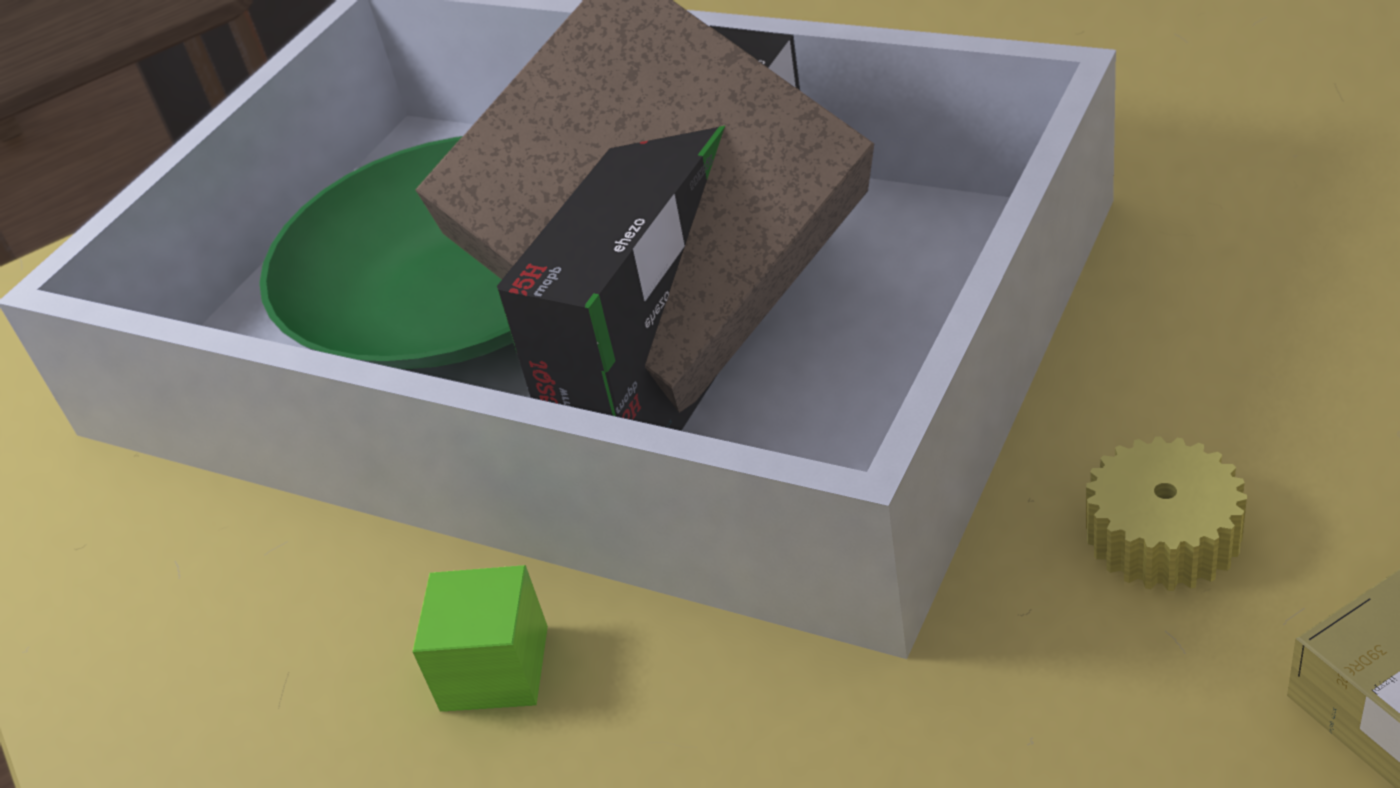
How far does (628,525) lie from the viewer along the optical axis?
1.769 ft

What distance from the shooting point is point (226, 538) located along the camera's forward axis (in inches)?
24.27

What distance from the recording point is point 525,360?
1.839 ft

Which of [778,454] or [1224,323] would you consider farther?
[1224,323]

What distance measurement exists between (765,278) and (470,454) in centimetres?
12.6

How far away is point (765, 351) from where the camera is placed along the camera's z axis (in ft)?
2.104

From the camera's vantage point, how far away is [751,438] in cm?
60.5

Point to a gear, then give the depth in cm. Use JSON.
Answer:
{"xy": [1165, 513], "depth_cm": 52.1}

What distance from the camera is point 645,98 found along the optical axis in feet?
1.957

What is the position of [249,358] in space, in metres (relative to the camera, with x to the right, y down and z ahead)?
(-0.165, -0.013, 0.575)

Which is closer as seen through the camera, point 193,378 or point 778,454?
point 778,454

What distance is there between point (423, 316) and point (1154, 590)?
334 mm

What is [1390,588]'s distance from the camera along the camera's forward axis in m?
0.474

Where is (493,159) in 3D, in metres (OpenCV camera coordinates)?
(-0.078, -0.089, 0.594)

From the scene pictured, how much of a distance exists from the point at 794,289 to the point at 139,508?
0.934 ft

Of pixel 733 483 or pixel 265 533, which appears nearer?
pixel 733 483

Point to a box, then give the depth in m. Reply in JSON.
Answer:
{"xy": [646, 95], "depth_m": 0.597}

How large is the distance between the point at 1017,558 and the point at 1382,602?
0.394 feet

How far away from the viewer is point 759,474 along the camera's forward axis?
19.25 inches
